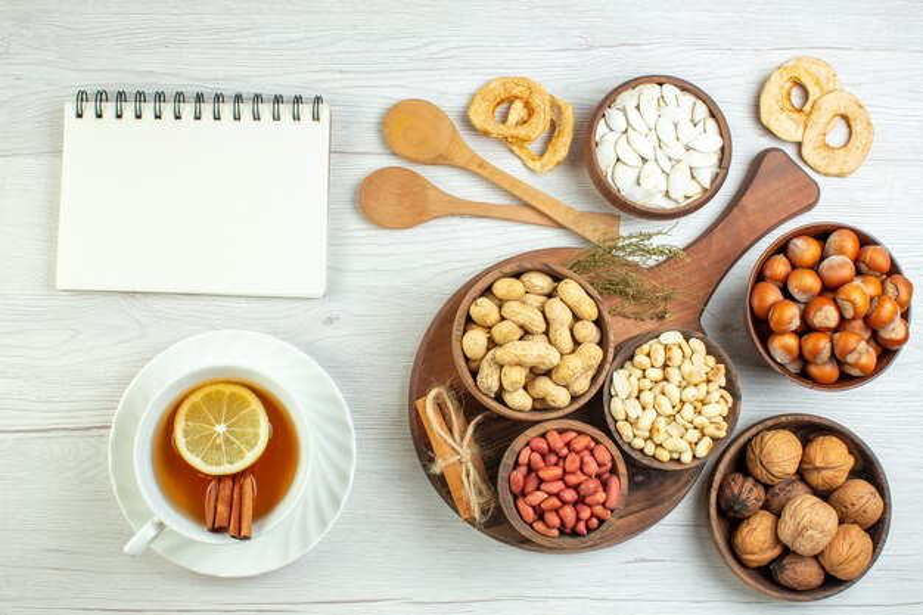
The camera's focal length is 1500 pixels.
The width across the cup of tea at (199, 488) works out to 100 mm.
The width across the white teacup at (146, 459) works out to 99 mm.
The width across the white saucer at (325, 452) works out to 151 mm.
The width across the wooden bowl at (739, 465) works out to 115 mm.
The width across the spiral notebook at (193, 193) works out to 166 mm.
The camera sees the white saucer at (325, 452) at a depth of 901 mm.
